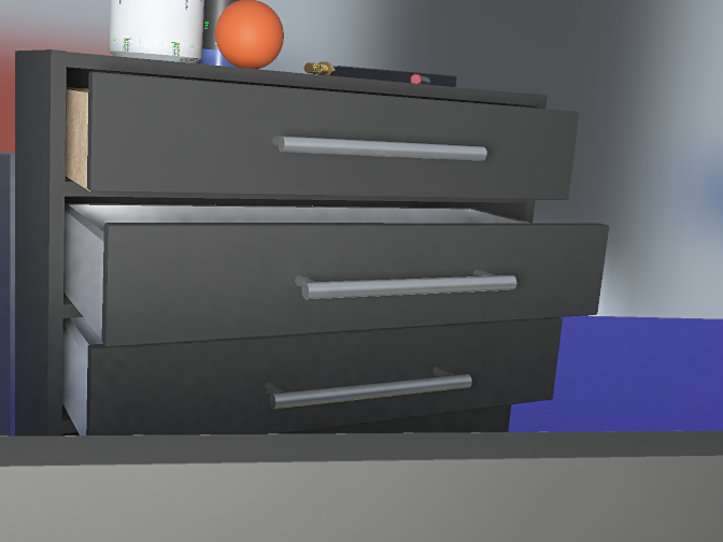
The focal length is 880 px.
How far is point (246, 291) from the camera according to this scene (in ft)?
1.909

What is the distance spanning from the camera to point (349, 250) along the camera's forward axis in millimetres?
612

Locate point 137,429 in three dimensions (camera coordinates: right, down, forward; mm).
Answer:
(-155, 110, 609)

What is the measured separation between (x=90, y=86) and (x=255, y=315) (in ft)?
0.594

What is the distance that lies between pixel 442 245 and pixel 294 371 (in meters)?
0.145

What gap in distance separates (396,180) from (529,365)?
21.4 centimetres

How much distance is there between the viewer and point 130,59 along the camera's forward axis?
0.628 meters

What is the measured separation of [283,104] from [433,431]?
13.75 inches

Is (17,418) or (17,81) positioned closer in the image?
(17,81)

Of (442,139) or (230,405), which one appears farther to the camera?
(442,139)

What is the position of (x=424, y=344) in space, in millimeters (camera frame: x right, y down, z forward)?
(51, 60, 710)

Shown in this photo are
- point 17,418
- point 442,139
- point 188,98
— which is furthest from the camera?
point 17,418

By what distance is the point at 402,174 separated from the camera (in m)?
0.681

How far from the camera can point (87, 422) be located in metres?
0.600

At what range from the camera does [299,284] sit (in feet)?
1.938

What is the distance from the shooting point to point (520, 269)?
688 millimetres

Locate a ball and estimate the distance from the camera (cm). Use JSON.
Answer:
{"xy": [249, 34], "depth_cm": 70.6}

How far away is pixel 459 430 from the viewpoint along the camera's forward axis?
0.828 meters
